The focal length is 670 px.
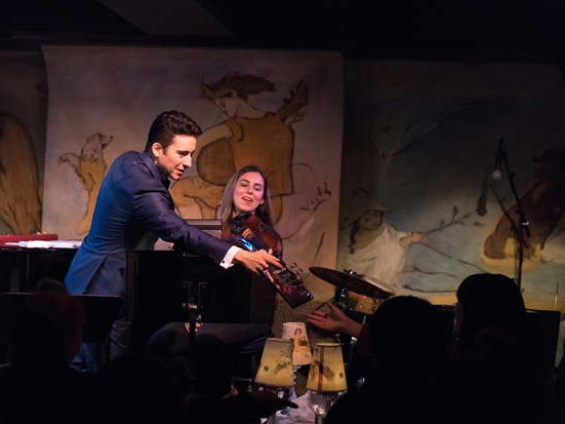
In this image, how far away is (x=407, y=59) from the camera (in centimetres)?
600

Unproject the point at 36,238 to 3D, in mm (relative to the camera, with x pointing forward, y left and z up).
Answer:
(5411, 2006, -217)

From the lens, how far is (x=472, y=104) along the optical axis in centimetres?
602

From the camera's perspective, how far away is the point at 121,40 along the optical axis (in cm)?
598

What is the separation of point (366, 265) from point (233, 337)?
2.47 meters

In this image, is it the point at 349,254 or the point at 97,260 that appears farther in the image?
the point at 349,254

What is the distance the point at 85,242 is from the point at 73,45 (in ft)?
10.2

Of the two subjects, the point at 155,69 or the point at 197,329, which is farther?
the point at 155,69

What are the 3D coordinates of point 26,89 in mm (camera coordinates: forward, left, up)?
(6216, 2402, 1143)

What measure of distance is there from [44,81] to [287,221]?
103 inches

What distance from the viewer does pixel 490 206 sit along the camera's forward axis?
6018 millimetres

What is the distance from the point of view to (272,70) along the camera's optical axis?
233 inches

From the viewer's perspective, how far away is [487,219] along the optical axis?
601 cm

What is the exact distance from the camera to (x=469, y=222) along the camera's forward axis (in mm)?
6019

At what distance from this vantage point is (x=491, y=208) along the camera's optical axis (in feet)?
19.7

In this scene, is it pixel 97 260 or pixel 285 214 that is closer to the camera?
pixel 97 260

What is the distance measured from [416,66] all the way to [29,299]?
15.8 ft

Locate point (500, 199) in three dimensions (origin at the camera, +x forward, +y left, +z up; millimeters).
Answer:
(6016, -1955, 110)

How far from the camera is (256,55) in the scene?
5.91 metres

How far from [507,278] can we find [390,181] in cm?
351

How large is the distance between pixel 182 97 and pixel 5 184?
187cm
